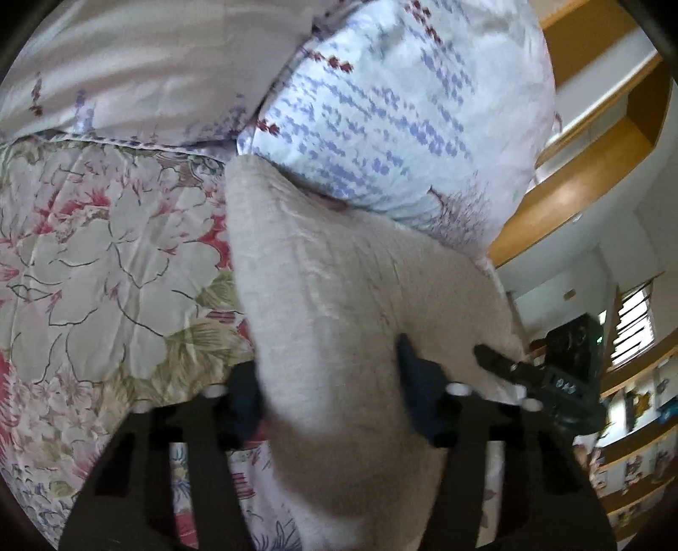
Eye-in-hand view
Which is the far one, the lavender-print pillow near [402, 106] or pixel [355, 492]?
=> the lavender-print pillow near [402, 106]
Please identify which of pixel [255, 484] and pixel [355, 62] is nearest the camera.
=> pixel [255, 484]
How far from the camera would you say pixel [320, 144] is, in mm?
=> approx. 168 millimetres
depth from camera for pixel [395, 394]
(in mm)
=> approx. 97 millimetres
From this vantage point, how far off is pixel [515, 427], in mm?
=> approx. 57 millimetres
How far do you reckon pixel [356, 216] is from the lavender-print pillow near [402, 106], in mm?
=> approx. 100 millimetres
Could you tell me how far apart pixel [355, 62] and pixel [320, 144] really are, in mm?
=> approx. 69 millimetres
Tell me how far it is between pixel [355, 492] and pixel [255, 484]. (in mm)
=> approx. 50 millimetres
